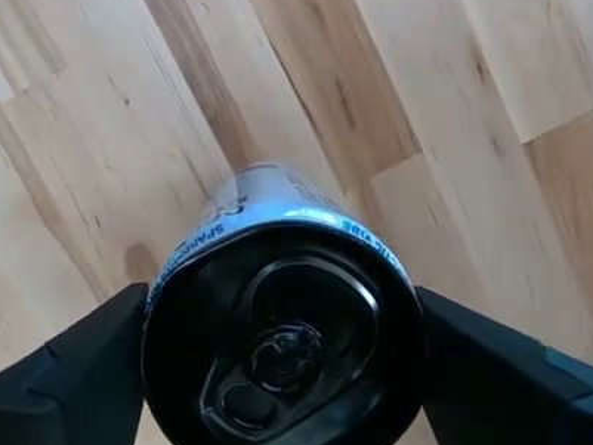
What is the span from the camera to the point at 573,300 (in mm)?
266

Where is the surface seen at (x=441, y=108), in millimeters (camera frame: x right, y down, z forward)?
(70, -56, 243)

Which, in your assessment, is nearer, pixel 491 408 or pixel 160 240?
pixel 491 408

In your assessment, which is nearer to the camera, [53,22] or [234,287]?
[234,287]

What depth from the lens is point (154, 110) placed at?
0.23 meters

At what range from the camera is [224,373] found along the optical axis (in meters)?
0.09

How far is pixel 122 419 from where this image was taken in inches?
3.11

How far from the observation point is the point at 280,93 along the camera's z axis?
235 millimetres

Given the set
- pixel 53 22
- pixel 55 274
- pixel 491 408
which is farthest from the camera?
pixel 55 274

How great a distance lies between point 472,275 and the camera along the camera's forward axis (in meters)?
0.26

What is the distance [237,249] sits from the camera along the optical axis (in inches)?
3.49

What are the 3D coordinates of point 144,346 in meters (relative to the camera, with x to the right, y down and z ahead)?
(-0.029, 0.023, 0.088)

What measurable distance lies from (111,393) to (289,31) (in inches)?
7.80

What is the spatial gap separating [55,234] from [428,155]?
19.5 cm

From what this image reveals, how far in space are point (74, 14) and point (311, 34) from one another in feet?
0.38

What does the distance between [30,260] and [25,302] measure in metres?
0.02

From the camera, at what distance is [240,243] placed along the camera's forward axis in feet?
0.29
